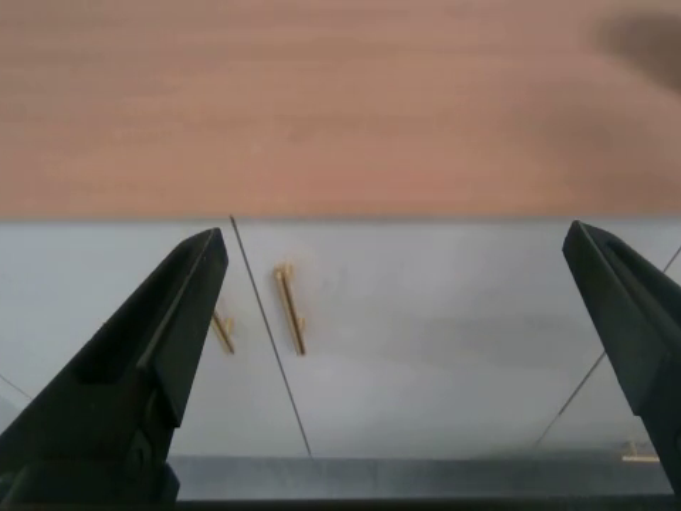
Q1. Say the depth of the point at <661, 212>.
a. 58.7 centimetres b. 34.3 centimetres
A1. b. 34.3 centimetres

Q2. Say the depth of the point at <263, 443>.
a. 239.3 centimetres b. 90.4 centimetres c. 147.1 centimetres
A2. b. 90.4 centimetres

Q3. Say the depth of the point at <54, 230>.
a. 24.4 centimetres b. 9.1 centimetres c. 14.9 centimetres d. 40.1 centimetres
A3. d. 40.1 centimetres

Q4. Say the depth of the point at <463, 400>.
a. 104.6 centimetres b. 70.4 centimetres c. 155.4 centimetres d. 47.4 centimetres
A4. b. 70.4 centimetres

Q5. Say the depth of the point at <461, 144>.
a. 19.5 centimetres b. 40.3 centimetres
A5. b. 40.3 centimetres

